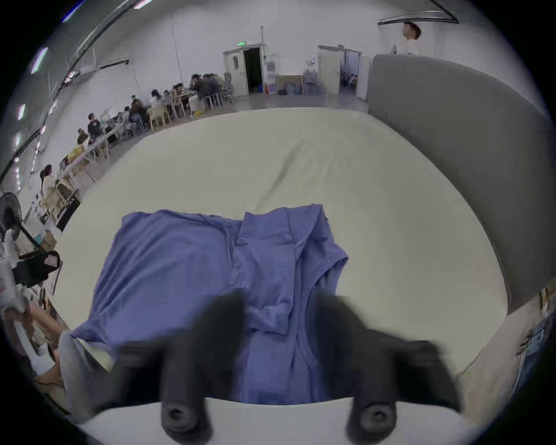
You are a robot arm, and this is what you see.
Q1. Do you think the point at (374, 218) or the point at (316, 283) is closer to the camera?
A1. point at (316, 283)

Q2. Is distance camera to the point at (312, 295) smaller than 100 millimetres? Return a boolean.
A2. False

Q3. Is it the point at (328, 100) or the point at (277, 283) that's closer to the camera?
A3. point at (277, 283)

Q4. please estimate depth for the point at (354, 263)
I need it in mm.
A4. 257

